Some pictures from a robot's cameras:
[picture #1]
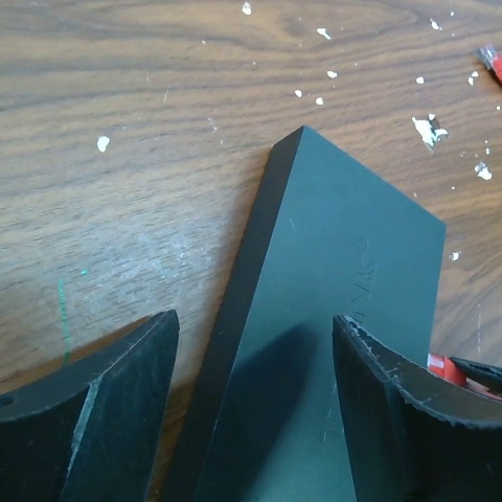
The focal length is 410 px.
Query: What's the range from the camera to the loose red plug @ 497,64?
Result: 324 millimetres
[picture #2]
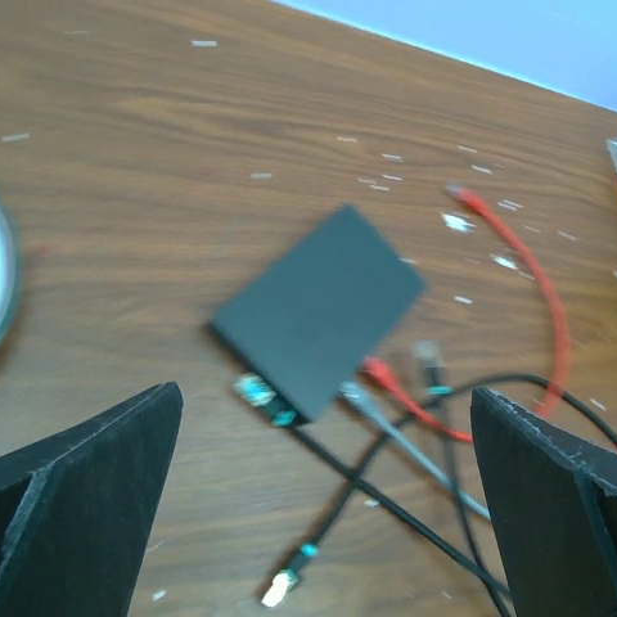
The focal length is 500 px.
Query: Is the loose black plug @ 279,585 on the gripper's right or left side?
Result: left
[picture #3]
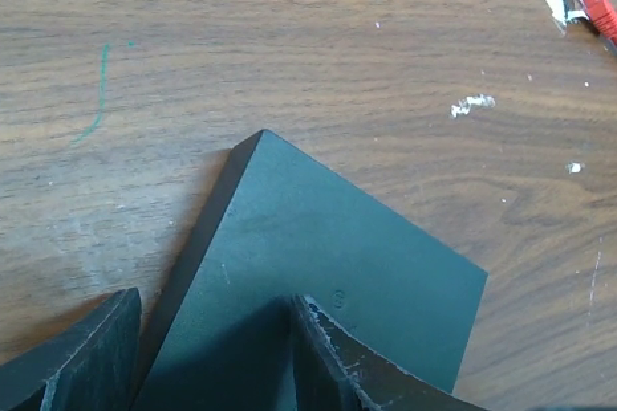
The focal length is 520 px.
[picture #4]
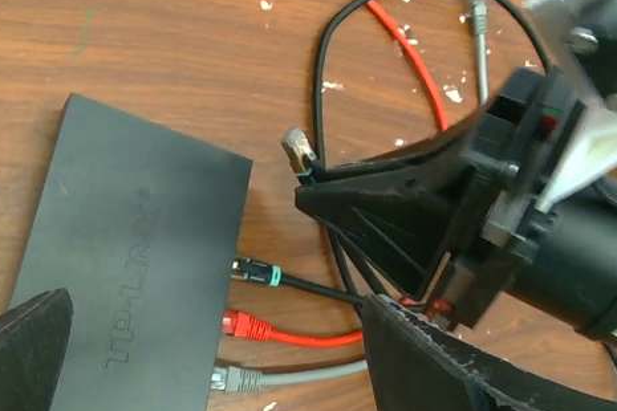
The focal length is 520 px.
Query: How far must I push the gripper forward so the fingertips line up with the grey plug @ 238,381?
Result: 37 millimetres
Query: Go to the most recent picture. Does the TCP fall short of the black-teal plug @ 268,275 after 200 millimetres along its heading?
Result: no
